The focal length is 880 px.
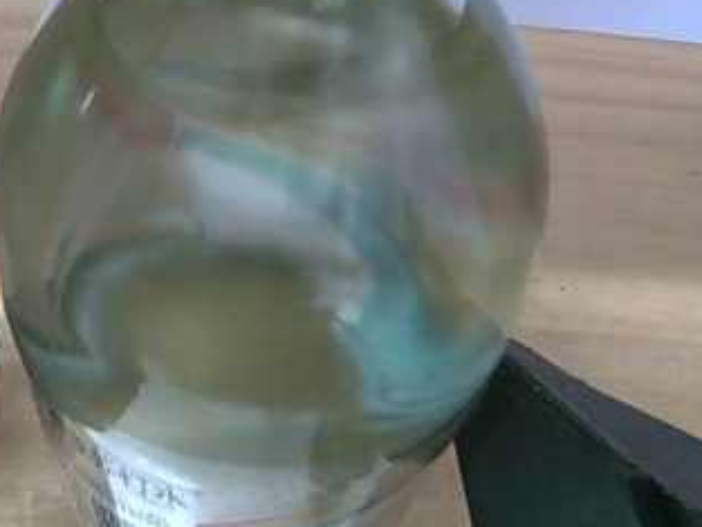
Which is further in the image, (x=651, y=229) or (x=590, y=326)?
(x=651, y=229)

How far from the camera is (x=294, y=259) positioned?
3.27 inches

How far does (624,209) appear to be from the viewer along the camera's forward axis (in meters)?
0.25

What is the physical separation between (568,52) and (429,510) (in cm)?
16.1

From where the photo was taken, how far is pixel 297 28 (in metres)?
0.07

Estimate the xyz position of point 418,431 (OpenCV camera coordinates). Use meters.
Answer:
(0.008, 0.019, 0.104)

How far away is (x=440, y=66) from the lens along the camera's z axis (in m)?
0.08

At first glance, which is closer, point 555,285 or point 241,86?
point 241,86

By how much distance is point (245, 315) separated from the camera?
0.09m

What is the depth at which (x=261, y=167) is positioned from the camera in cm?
7.8

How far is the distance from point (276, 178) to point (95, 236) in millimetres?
20

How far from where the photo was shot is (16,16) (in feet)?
0.84

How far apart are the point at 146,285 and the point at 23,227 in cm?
1.6

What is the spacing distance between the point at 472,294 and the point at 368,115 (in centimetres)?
2.6

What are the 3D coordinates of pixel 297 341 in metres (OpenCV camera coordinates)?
(-0.005, 0.008, 0.087)

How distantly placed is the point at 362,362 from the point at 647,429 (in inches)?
1.33

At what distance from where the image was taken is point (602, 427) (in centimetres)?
9.9

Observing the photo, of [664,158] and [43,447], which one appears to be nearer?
[43,447]

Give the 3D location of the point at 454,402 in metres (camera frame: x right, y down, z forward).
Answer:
(0.012, 0.016, 0.105)

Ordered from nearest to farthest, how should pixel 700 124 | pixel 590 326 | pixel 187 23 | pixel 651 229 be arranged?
pixel 187 23 < pixel 590 326 < pixel 651 229 < pixel 700 124

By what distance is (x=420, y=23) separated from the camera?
0.08 meters

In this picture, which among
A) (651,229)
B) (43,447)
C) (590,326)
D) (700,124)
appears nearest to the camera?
(43,447)
